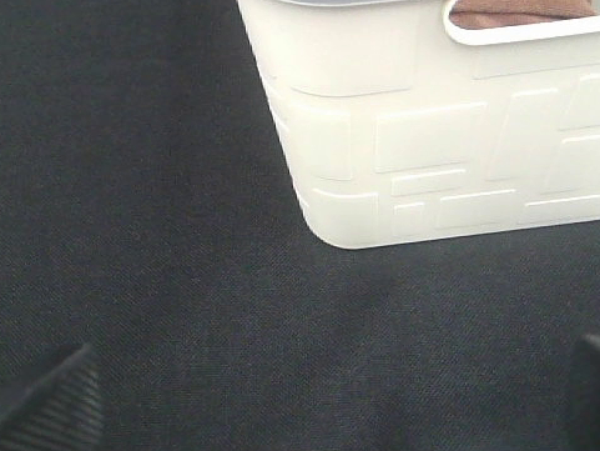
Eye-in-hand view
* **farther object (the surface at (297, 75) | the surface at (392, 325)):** the surface at (392, 325)
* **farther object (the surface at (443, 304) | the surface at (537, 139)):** the surface at (443, 304)
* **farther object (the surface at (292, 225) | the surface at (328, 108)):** the surface at (292, 225)
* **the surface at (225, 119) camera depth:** 45.5 cm
